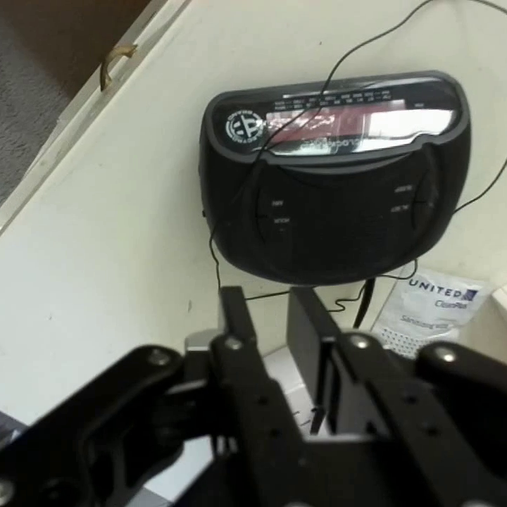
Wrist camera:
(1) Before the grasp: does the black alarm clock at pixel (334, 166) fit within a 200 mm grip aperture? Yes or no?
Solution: Yes.
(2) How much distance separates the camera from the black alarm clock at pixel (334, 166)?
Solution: About 25 cm.
